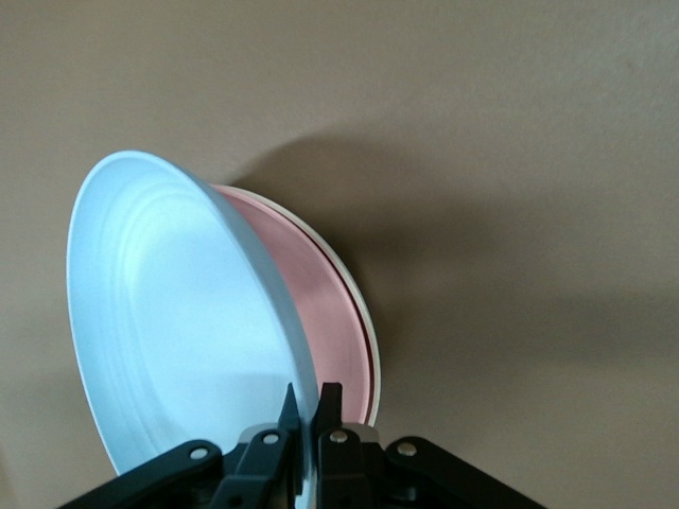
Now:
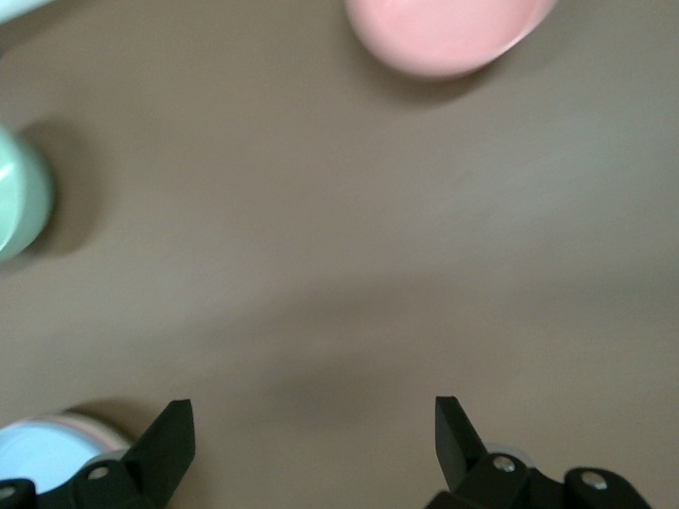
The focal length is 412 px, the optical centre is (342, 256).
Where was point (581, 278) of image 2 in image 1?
out of view
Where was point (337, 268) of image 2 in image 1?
out of view
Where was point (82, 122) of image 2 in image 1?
out of view
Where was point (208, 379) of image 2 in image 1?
[496, 91]
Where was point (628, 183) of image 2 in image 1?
out of view
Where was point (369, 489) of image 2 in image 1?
out of view
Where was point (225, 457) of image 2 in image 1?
[523, 252]
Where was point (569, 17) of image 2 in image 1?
out of view
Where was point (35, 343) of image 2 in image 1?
[176, 75]
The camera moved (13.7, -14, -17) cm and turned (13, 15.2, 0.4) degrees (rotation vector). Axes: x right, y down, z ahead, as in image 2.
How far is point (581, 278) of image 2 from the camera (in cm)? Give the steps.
Match in image 1: out of view, so can't triangulate
Estimated depth ≈ 31.4 cm
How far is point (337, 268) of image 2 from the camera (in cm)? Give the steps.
Match in image 1: out of view, so can't triangulate
Estimated depth ≈ 34.7 cm
